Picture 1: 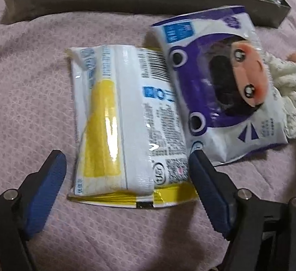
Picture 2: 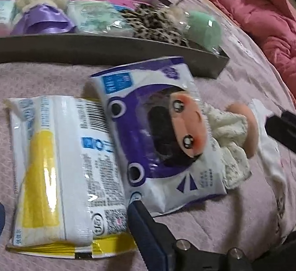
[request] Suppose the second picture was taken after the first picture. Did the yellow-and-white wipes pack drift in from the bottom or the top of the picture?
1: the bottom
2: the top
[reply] 2
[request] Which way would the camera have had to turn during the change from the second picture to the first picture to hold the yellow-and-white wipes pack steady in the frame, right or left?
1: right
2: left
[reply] 1
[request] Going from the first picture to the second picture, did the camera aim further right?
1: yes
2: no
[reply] 1
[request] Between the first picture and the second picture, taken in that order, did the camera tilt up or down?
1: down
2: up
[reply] 2
